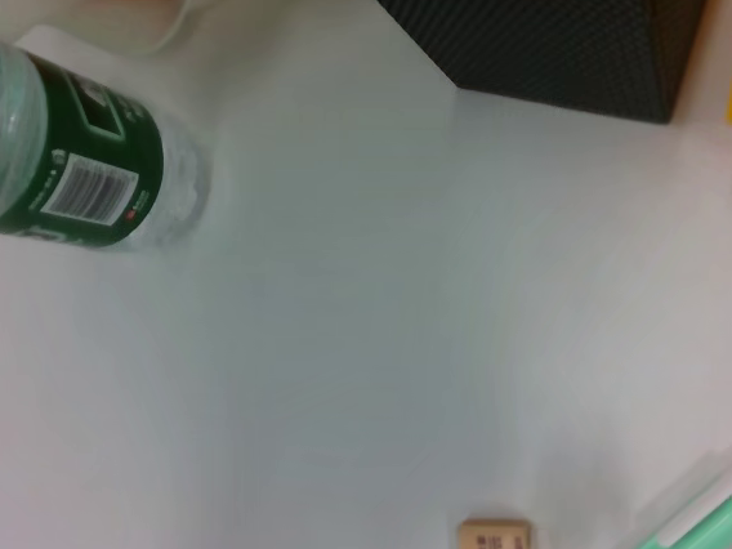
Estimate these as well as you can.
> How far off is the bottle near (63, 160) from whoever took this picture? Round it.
~0.24 meters
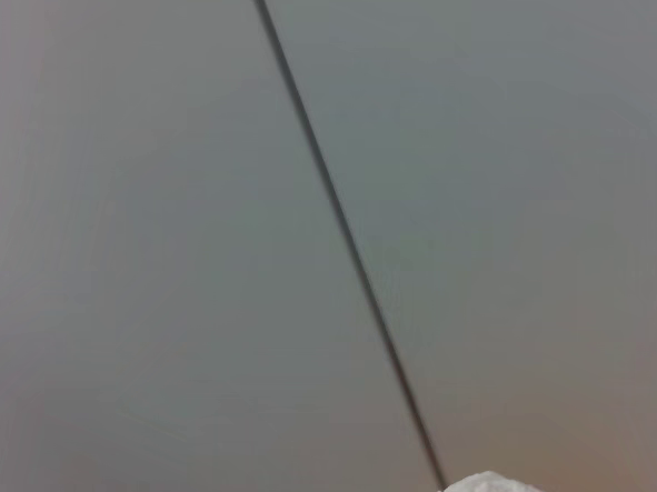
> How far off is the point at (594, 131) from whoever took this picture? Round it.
~0.28 meters
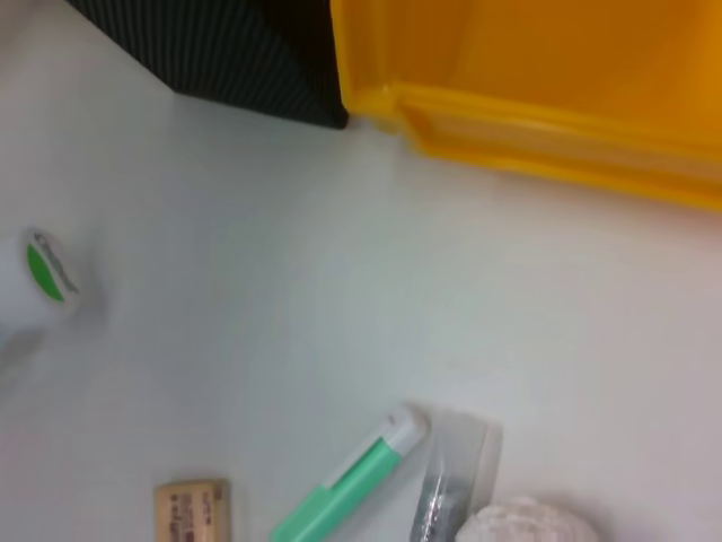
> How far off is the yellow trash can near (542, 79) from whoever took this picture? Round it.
~0.23 meters
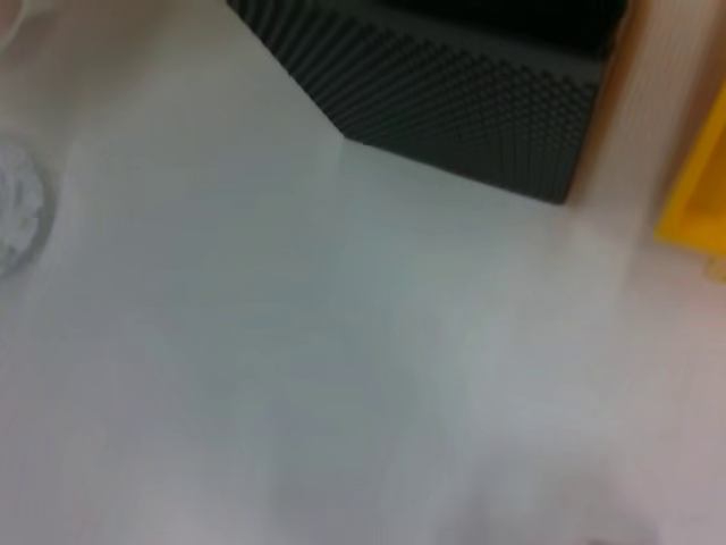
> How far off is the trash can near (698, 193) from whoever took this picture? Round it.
~0.13 meters
